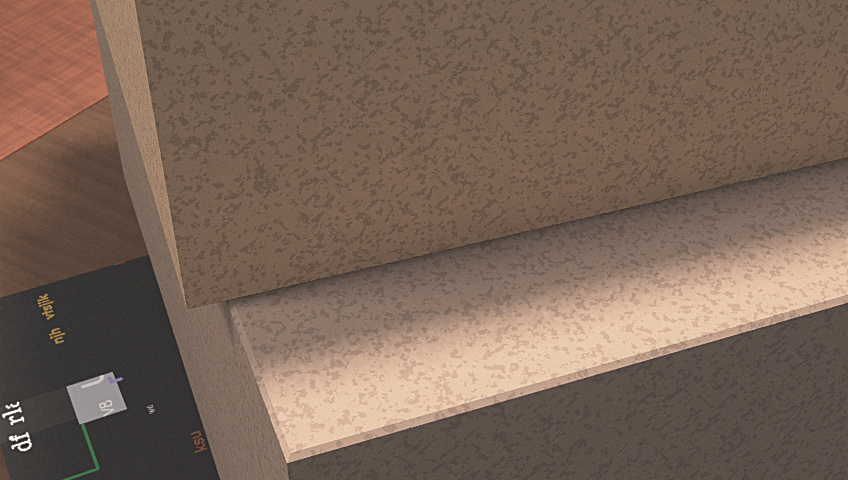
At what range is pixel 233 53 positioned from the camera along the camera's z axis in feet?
0.51

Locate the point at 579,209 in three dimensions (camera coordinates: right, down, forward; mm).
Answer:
(24, -5, 194)

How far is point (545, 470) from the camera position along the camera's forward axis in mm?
182

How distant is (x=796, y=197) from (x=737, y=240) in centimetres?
1.5

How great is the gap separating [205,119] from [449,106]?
0.111 ft

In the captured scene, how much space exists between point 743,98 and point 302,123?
2.72 inches

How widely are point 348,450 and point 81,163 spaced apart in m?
0.25

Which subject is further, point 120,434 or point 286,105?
point 120,434

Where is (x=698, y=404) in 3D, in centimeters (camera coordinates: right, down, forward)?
(4.1, 2.4, 18.6)

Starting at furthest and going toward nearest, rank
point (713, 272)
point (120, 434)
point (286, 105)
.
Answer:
point (120, 434)
point (713, 272)
point (286, 105)

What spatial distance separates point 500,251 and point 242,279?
0.04 m

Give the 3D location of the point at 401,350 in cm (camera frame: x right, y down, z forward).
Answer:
(-0.3, 1.5, 17.5)

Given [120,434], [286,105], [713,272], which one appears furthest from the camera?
[120,434]

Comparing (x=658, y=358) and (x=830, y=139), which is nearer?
(x=658, y=358)

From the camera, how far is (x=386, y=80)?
0.547 feet

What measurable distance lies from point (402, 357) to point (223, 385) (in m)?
0.06

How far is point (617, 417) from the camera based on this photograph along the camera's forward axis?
0.593 ft

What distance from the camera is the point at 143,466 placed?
283 mm

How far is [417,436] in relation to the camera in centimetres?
16.7

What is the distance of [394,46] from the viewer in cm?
16.4

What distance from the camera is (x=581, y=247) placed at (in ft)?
0.63

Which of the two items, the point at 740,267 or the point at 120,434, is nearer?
the point at 740,267

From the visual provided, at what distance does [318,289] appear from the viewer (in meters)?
0.18
